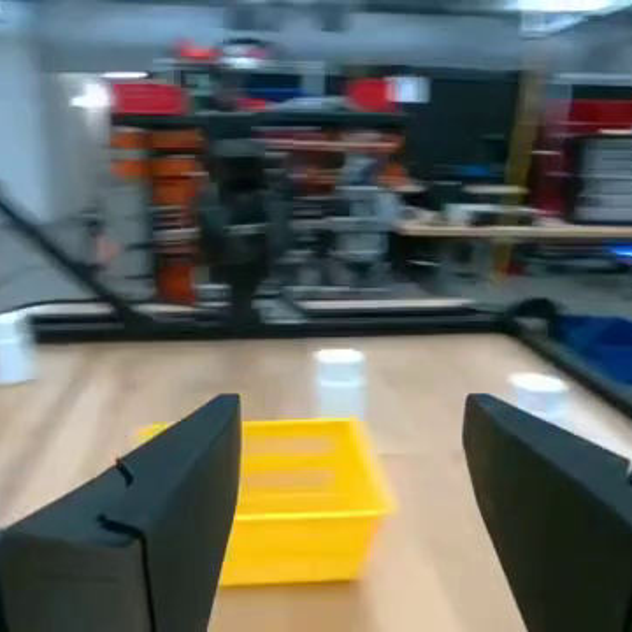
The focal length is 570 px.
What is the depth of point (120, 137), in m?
2.723
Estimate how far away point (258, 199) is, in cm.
58.7
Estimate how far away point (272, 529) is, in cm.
30.3
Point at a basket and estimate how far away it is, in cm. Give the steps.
Pixel: (278, 492)
Opposite edges: (305, 418), (305, 583)
Size in the image = 583 - 418 = 165 px
Actual size: about 11.1 cm
Depth = focal length * actual size / size in the image = 570 * 11.1 / 165 = 38.3 cm
